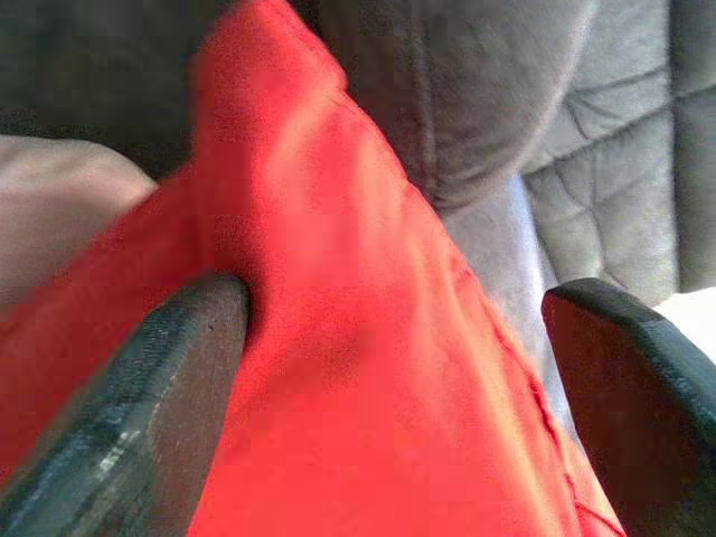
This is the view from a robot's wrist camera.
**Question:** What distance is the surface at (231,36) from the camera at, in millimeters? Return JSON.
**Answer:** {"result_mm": 108}

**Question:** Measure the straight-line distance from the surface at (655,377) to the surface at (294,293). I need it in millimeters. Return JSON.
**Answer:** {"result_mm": 70}

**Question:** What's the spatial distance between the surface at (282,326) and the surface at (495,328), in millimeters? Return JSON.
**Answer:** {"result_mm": 123}

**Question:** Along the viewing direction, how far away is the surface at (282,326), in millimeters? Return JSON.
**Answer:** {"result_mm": 102}

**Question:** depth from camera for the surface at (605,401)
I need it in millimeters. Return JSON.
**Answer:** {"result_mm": 79}

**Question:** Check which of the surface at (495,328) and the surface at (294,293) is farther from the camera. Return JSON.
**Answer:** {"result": "surface at (495,328)"}

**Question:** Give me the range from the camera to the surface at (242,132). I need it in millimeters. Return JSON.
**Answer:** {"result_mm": 99}

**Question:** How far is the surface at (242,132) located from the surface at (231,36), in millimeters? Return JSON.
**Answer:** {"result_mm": 28}

